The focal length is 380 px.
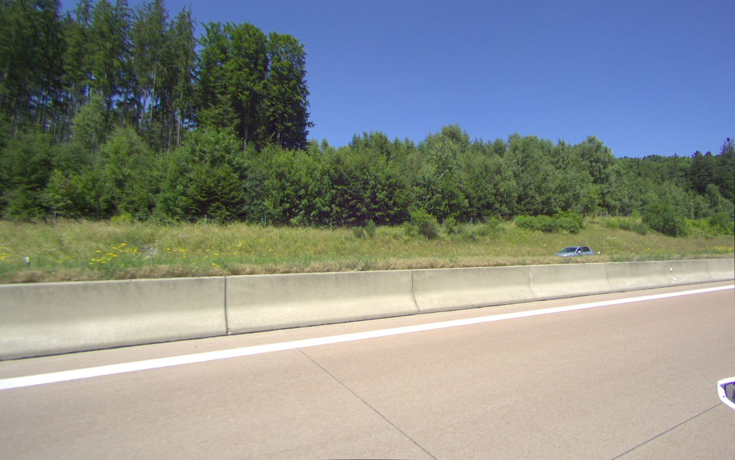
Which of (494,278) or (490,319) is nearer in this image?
(490,319)

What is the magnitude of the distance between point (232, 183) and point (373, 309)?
32779mm

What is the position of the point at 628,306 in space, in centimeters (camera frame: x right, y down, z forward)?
(565, 155, 826)

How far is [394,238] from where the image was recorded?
118 feet

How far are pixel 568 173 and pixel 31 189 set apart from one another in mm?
71238

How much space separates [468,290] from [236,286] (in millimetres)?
4883

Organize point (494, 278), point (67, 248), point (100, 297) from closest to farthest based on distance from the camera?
point (100, 297) < point (494, 278) < point (67, 248)

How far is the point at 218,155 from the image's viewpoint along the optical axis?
38.0 metres

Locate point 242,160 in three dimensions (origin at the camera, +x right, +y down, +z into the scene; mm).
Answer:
(-13598, -7465, 40235)

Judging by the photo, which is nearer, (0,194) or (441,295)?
(441,295)

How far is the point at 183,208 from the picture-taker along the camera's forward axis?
34698 millimetres

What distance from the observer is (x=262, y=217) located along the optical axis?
36.9 meters

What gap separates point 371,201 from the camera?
4347 centimetres

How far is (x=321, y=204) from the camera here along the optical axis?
3930 cm

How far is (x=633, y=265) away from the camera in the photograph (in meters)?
11.9

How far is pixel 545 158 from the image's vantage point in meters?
74.6

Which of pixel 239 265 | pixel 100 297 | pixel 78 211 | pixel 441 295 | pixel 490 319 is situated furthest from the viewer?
pixel 78 211

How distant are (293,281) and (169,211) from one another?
33406 millimetres

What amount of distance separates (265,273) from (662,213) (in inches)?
3448

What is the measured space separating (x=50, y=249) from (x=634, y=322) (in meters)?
27.7

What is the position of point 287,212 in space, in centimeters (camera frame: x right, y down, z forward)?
(-866, -208, 3929)

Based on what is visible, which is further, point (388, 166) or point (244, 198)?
point (388, 166)

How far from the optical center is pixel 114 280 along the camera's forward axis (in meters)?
5.02
